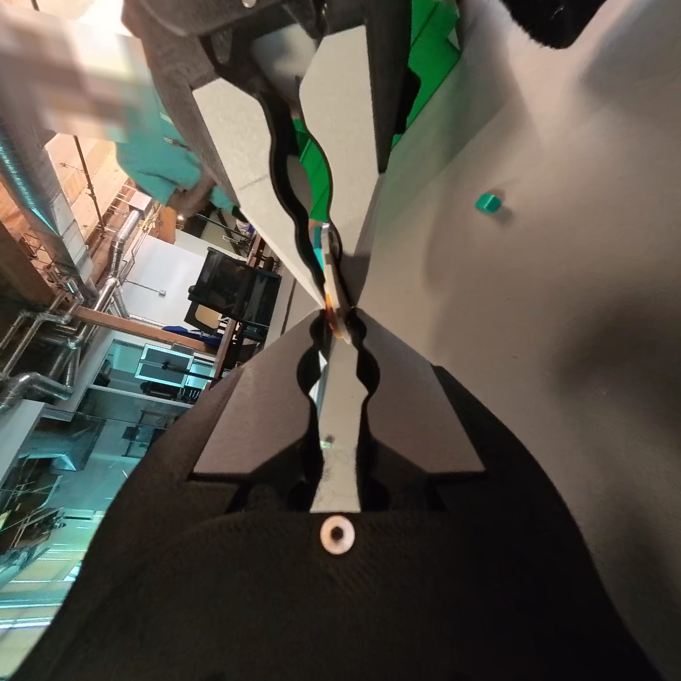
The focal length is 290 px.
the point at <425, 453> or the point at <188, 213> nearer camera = point at <425, 453>
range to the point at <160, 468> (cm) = 6.4
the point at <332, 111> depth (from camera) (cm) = 10.1
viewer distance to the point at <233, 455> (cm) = 6.7
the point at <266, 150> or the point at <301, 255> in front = point at <266, 150>
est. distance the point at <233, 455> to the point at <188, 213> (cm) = 129.3
